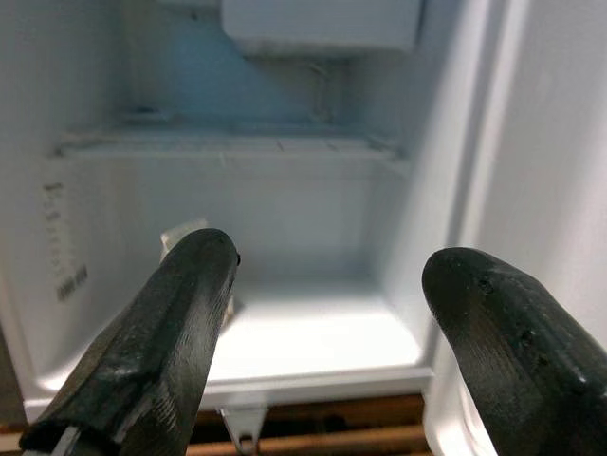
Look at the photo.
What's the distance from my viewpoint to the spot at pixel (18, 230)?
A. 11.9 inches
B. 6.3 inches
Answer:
A. 11.9 inches
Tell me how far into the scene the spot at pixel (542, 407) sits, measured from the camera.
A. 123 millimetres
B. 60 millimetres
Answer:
B. 60 millimetres
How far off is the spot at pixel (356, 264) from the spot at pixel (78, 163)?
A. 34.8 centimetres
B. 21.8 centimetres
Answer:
A. 34.8 centimetres
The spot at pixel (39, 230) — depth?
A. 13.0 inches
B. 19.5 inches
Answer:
A. 13.0 inches
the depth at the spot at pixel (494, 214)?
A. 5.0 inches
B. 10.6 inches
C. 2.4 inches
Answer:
B. 10.6 inches
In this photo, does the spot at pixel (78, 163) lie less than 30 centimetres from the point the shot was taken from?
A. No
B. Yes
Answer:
A. No
